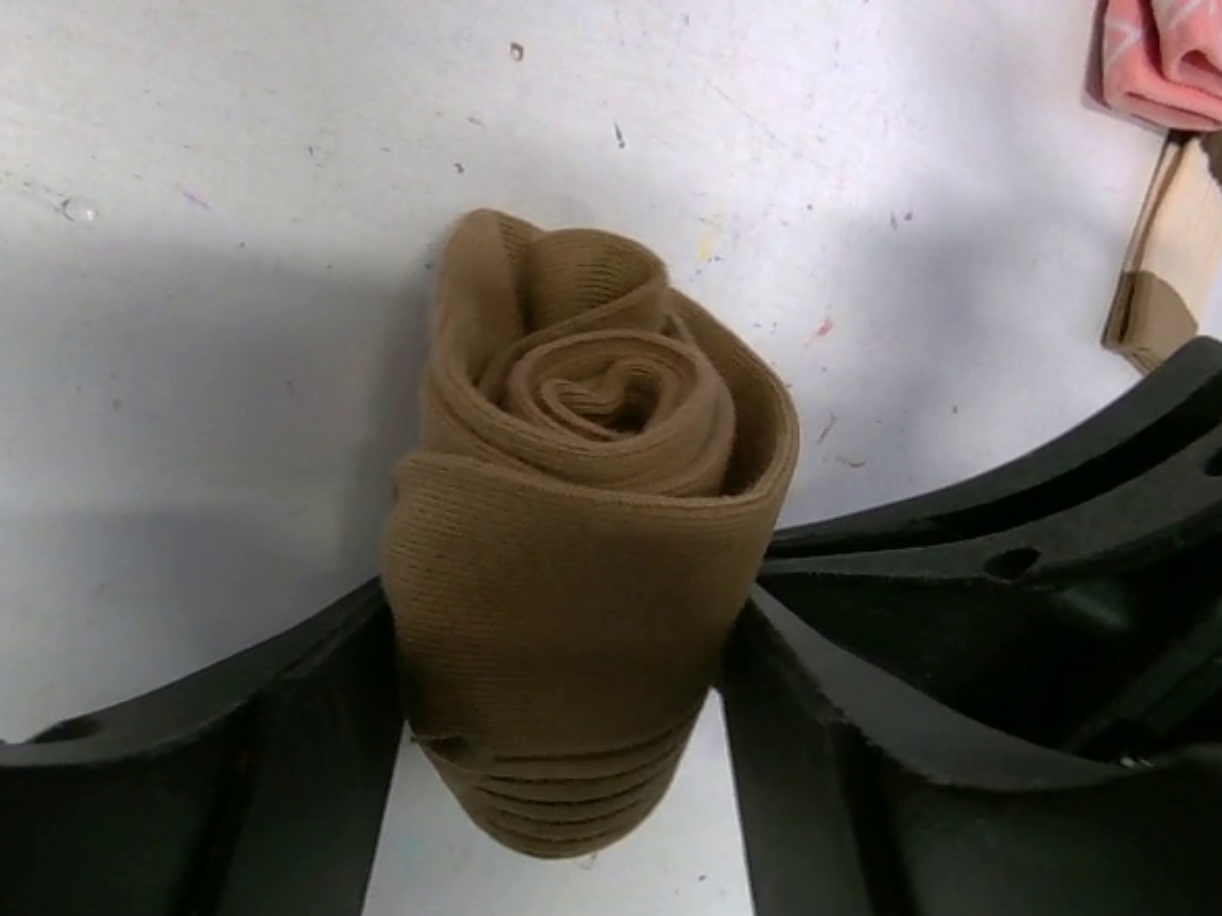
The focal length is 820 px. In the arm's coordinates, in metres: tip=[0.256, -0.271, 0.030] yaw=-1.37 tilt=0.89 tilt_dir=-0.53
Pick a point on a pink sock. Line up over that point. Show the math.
Pink sock: at (1137, 90)
Going straight down, the gripper lands at: (564, 587)
Gap right in the picture ≈ 0.212 m
Gap up in the picture ≈ 0.111 m
Picture right, in the arm's axes = (cos(yaw), sin(yaw)) = (cos(-1.37), sin(-1.37)) = (0.199, -0.980)
Picture up, in the arm's axes = (-sin(yaw), cos(yaw)) = (0.980, 0.199)
Move = gap right × picture right + gap up × picture up = 0.212 × (0.199, -0.980) + 0.111 × (0.980, 0.199) = (0.151, -0.186) m
New position = tip + move = (0.256, -0.271) + (0.151, -0.186) = (0.407, -0.457) m
Distance to move = √(0.151² + (-0.186)²) = 0.240 m
Lined up before the move (within 0.02 m)? 0.240 ≥ 0.02, so no
